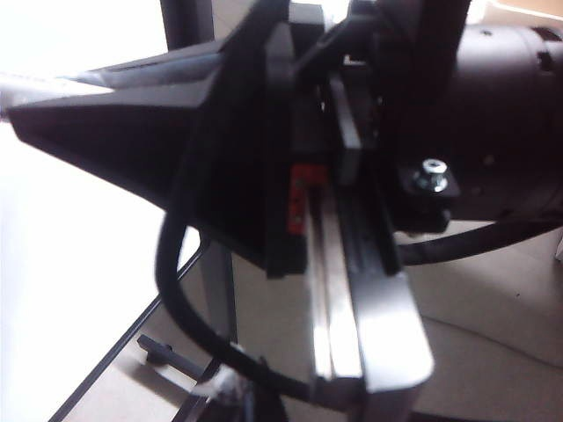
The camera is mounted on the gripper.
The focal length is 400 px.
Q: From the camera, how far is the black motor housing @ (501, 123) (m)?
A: About 0.09 metres
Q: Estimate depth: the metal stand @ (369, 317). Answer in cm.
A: About 6 centimetres
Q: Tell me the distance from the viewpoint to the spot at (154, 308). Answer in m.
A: About 0.39 metres
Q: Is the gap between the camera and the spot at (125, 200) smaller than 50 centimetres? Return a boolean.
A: True
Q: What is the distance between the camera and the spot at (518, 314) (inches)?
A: About 41 inches
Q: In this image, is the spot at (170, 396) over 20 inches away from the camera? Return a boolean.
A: True
